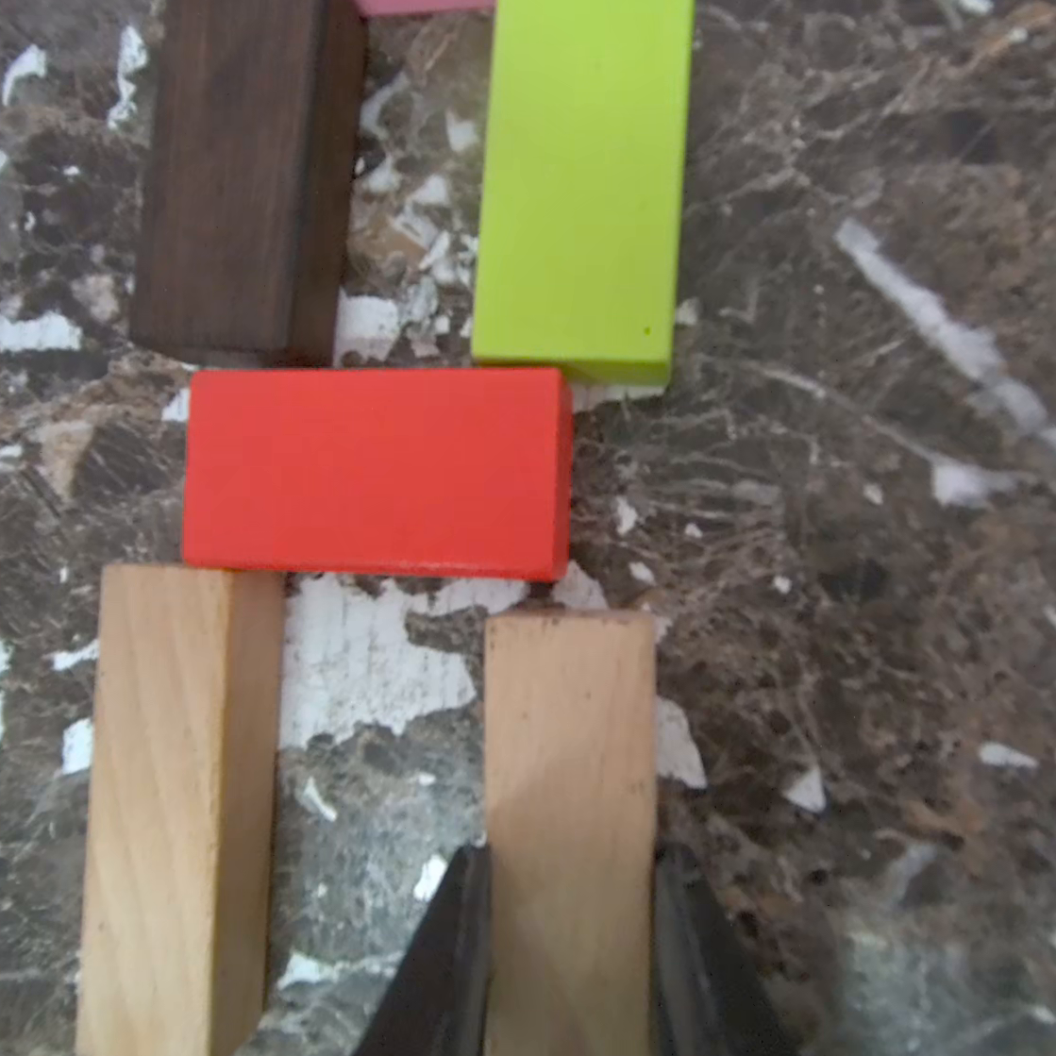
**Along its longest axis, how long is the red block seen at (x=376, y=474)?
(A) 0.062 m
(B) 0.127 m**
(A)

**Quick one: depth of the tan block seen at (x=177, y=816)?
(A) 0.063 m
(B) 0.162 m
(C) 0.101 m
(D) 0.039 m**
(C)

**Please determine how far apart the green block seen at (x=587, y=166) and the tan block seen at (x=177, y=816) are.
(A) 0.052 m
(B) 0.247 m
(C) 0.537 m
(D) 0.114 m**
(D)

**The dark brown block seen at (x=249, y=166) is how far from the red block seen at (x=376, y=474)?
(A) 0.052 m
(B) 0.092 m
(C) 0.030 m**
(A)

